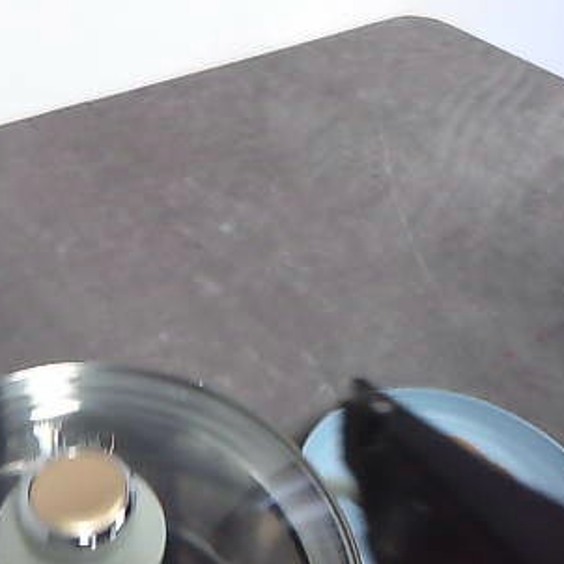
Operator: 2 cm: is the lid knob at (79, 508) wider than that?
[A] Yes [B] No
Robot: [A]
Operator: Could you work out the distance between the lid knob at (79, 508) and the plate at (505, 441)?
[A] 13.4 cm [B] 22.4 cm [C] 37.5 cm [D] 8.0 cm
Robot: [C]
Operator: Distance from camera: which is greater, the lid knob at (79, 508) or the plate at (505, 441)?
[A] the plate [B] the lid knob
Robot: [A]
